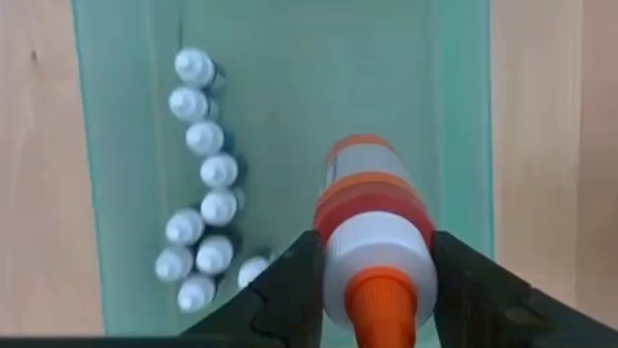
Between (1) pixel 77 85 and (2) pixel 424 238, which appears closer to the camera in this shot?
(2) pixel 424 238

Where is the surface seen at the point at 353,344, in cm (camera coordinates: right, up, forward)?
(2.9, -10.8, 26.6)

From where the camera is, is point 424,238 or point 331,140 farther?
point 331,140

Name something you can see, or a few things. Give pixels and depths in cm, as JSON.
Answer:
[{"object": "orange-red food coloring bottle", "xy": [365, 192], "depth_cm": 11.0}]

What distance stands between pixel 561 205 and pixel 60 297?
0.317 metres

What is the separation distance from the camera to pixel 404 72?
254 mm

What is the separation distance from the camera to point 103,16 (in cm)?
25.9

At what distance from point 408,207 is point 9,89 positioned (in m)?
0.262

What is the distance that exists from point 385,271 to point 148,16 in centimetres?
22.9

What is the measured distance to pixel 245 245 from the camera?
263 millimetres

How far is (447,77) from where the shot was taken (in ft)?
0.833

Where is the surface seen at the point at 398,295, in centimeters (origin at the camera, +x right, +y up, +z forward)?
(1.9, -2.5, 8.8)

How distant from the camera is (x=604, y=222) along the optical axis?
25.8 cm

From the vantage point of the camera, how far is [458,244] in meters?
0.095

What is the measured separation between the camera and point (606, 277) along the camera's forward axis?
0.260 m

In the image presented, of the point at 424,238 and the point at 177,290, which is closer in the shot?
the point at 424,238

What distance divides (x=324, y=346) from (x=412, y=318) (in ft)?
0.651

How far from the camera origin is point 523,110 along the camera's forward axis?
0.257 meters
